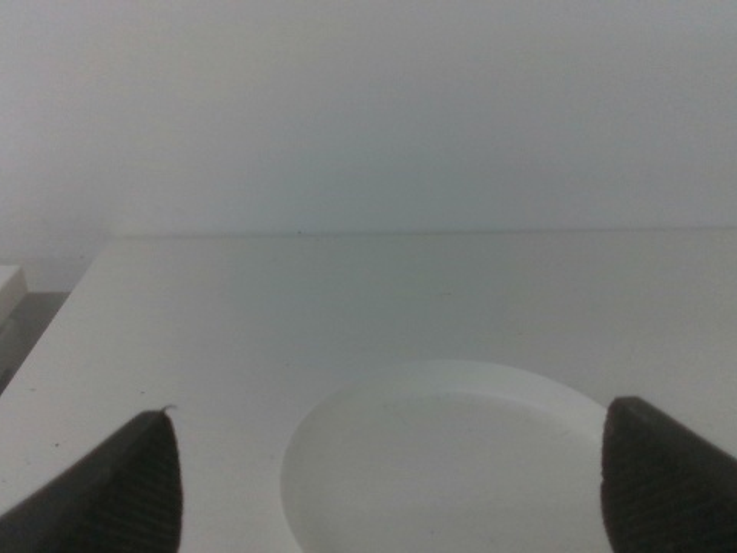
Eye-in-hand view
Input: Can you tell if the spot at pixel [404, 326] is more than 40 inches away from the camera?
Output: no
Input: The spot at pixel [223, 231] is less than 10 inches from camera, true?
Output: no
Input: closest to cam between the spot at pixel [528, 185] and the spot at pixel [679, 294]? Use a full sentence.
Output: Between the spot at pixel [528, 185] and the spot at pixel [679, 294], the one more in the foreground is the spot at pixel [679, 294].
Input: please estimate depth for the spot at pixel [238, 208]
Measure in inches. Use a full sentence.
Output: By my estimate, the spot at pixel [238, 208] is 25.0 inches from the camera.
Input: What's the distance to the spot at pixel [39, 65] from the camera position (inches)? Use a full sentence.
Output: The photo places the spot at pixel [39, 65] at a depth of 22.5 inches.
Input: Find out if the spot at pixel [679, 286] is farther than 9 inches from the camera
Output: yes
